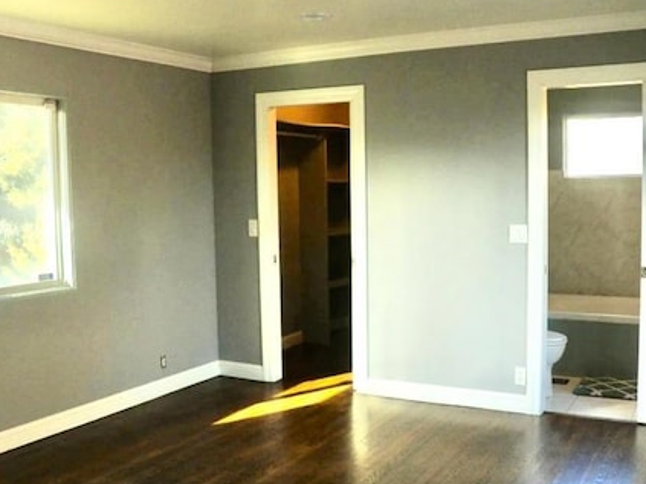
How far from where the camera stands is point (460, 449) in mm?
4015

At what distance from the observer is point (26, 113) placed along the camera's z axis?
4288 millimetres

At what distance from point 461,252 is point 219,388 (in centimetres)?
204

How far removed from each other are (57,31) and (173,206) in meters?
1.47

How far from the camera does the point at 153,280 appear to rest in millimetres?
5097

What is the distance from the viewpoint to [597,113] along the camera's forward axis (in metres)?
6.42

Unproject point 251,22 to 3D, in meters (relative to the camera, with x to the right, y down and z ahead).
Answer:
(-0.41, -1.26, 4.16)

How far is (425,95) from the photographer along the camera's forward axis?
15.5ft

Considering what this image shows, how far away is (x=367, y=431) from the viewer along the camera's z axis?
4.34 meters

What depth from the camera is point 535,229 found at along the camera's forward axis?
447cm

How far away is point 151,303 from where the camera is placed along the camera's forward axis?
16.7 ft

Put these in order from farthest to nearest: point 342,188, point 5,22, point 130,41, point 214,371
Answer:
1. point 342,188
2. point 214,371
3. point 130,41
4. point 5,22

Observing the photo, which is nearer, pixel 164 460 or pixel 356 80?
pixel 164 460

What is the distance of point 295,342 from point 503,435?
9.29 ft

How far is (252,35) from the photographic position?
4565 mm

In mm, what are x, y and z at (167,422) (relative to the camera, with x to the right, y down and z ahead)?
(-976, 1129, 4595)

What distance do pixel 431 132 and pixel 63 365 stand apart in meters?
2.72

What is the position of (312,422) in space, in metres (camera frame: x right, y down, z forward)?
(-0.07, 1.11, 4.52)

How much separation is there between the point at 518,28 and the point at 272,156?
6.50 ft

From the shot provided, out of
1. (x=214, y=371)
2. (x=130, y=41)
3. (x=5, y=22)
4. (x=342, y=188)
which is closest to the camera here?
(x=5, y=22)

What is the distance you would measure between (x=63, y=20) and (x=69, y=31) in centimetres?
25

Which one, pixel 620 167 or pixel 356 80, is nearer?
pixel 356 80

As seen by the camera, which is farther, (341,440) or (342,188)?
(342,188)
